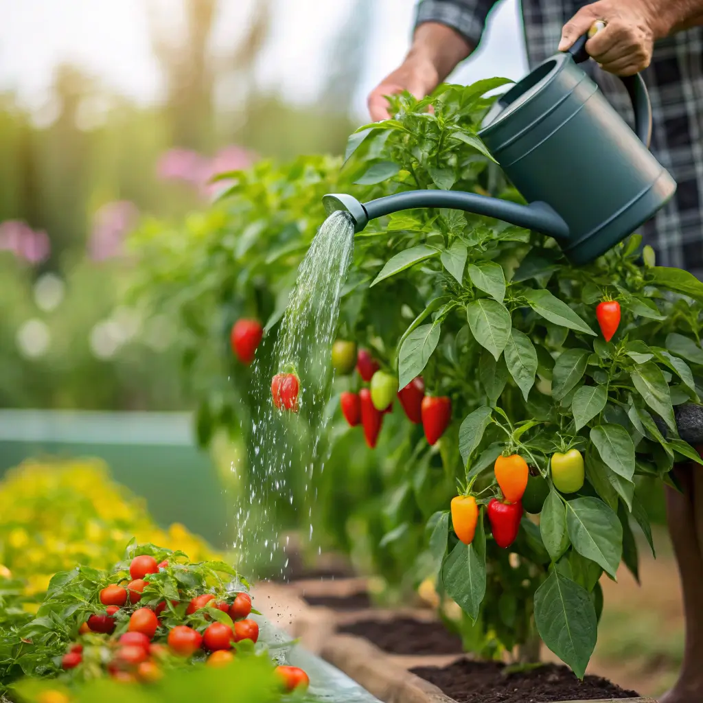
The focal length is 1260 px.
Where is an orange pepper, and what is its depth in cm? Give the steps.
Position in the image: (511, 476)
Edge pixels: (509, 456), (515, 502)
Size in the image = √((515 - 509)² + (502 - 456)²) = 46 px
Real size ≈ 4.9 cm
Distance from the camera = focal length · real size / size in the image = 1260 · 4.9 / 46 = 134.2 cm
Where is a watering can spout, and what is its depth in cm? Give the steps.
Position in the image: (450, 201)
Edge pixels: (322, 199), (564, 222)
Size in the image = √((564 - 322)² + (222 - 199)²) = 243 px
Real size ≈ 26.8 cm
Distance from the camera = focal length · real size / size in the image = 1260 · 26.8 / 243 = 139.0 cm
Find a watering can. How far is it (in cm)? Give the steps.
Position in the image: (556, 164)
Edge pixels: (325, 206), (649, 144)
Size in the image = √((649 - 325)² + (206 - 144)²) = 330 px
Real size ≈ 37.9 cm
Distance from the camera = focal length · real size / size in the image = 1260 · 37.9 / 330 = 144.7 cm
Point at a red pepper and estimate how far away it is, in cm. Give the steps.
Position in the image: (370, 417)
Edge pixels: (364, 388), (374, 446)
Size in the image = √((374 - 364)² + (446 - 388)²) = 59 px
Real size ≈ 7.5 cm
Distance from the camera = focal length · real size / size in the image = 1260 · 7.5 / 59 = 160.2 cm
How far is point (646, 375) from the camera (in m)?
1.396
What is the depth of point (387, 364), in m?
1.641
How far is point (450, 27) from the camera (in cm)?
173.5
